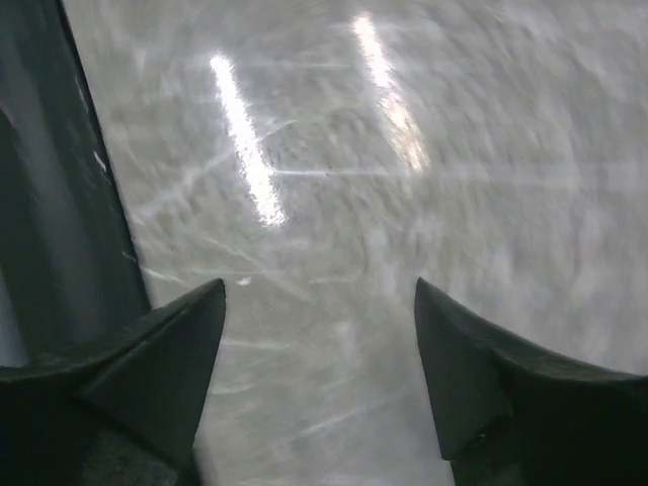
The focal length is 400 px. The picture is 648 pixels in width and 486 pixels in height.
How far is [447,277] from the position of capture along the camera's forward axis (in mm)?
270

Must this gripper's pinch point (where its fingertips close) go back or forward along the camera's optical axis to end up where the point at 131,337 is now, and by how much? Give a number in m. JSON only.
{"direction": "back", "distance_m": 0.059}

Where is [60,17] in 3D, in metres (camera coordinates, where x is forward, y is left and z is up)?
(0.321, 0.222, 0.182)

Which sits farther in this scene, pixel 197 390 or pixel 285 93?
pixel 285 93

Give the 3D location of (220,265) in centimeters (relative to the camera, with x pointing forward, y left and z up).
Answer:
(29.4, 8.2, -1.8)

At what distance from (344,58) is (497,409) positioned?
0.879 ft

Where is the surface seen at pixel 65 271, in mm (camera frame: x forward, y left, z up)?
(310, 209, -24)

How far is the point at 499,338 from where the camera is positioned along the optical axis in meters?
0.09

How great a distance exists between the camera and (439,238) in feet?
0.89

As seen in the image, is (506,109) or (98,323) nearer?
(506,109)

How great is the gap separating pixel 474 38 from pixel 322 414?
0.28 metres

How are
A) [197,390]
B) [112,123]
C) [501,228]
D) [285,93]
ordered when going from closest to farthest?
1. [197,390]
2. [501,228]
3. [285,93]
4. [112,123]

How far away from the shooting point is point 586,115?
259 mm

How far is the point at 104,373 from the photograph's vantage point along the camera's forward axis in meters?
0.07

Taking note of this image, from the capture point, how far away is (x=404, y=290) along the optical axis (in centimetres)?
27.4

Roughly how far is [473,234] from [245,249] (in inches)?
6.33

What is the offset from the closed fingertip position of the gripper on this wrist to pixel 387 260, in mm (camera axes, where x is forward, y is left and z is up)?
(127, -44, 5)

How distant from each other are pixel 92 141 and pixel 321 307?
22.4cm

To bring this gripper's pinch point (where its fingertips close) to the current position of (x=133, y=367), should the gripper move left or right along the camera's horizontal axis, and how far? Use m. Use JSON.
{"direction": "left", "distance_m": 0.036}

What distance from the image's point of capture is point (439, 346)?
0.366 ft

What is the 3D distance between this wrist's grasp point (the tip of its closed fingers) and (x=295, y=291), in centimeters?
13.9

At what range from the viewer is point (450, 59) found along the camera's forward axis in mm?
273

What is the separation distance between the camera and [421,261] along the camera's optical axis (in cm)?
27.2

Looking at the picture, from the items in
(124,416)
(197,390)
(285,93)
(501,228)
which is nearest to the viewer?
(124,416)

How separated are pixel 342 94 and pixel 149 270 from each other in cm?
19.6

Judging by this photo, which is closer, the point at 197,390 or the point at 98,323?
the point at 197,390

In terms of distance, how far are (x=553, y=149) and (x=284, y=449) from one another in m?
0.28
